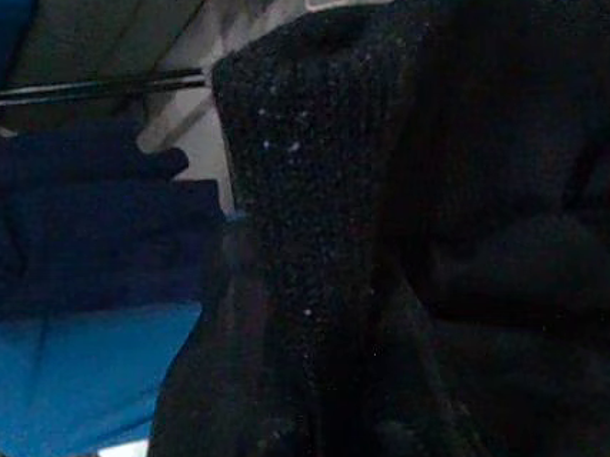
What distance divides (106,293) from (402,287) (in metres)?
0.597

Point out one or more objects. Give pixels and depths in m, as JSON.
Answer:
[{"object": "black garment", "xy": [443, 247], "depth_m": 0.108}]

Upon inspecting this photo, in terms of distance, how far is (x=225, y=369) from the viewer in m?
0.061

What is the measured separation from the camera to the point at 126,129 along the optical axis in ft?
2.857

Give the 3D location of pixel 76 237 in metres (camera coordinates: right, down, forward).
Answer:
(-0.262, 0.011, 0.646)

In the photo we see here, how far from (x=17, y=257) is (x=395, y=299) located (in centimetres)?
62.7

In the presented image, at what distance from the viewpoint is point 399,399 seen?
0.198 feet

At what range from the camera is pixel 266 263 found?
0.060 metres

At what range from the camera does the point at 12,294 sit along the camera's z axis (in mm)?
585

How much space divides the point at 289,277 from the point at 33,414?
0.644m

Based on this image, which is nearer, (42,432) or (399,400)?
(399,400)

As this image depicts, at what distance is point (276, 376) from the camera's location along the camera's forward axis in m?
0.060

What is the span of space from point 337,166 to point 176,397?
0.099 ft

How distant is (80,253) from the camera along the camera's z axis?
63.4 centimetres

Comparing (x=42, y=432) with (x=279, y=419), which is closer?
(x=279, y=419)

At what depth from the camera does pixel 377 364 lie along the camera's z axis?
0.211 ft

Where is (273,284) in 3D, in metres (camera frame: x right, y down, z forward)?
(-0.003, 0.006, 0.062)
